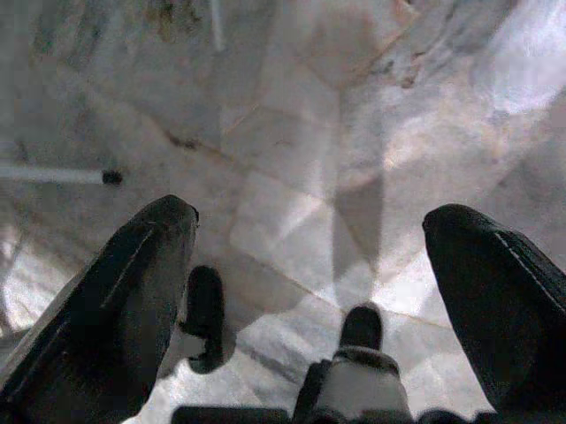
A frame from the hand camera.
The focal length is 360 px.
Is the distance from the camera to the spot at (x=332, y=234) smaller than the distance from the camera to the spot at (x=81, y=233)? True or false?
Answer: true
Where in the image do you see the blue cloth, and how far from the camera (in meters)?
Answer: I don't see any blue cloth in this image.
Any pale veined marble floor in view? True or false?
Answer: true
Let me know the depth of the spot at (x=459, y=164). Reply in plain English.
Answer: The estimated depth of the spot at (x=459, y=164) from the camera is 0.610 meters.
